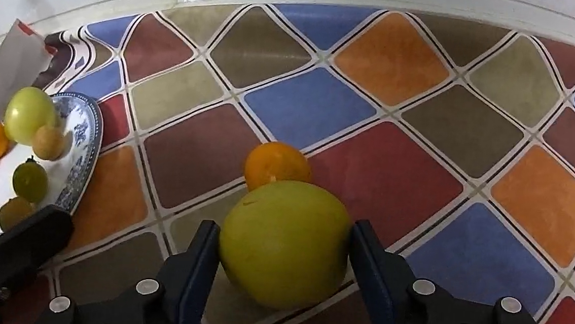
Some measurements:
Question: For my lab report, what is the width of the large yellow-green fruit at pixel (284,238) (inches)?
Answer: 1.8

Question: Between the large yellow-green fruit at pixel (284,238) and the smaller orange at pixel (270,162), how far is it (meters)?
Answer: 0.052

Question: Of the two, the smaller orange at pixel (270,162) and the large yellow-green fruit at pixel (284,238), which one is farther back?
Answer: smaller orange

